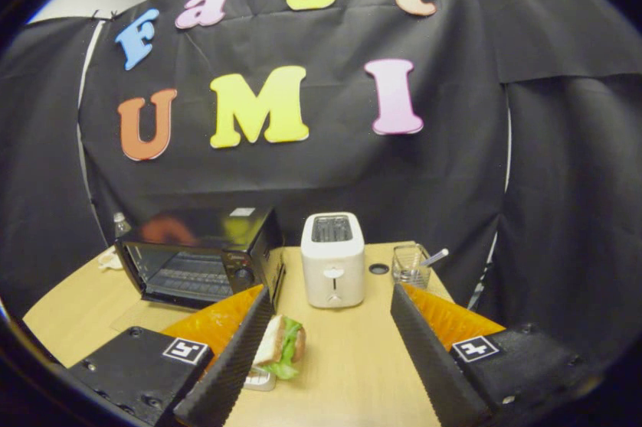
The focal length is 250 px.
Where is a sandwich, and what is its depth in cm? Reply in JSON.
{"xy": [283, 343], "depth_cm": 26.1}
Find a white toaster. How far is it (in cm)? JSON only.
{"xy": [334, 243], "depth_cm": 47.7}
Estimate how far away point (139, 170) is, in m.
0.779
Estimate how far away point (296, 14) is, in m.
0.678
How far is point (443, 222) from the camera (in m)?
0.830
